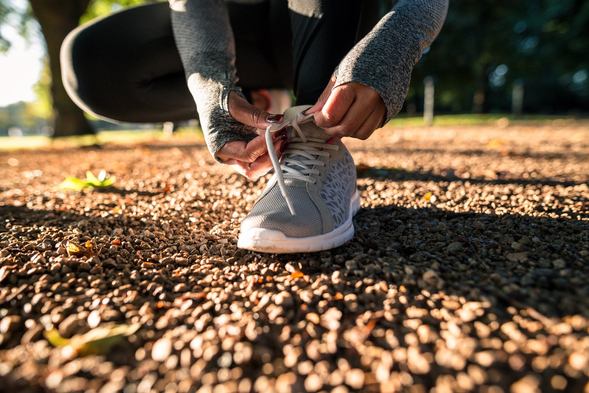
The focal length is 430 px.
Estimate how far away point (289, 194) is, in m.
0.391
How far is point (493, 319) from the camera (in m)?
0.279
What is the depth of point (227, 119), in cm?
41.3
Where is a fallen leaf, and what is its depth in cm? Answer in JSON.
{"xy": [92, 339], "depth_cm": 27.0}
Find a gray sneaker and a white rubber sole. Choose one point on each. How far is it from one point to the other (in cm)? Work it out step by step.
Gray sneaker: pixel (304, 193), depth ≈ 39.6 cm
White rubber sole: pixel (299, 242), depth ≈ 36.3 cm
Gap in the image plane ≈ 4.3 cm
Depth gap = 39.6 − 36.3 = 3.3 cm
Distance = √(gap in the image plane² + depth gap²) = √(4.3² + 3.3²) = 5.4 cm
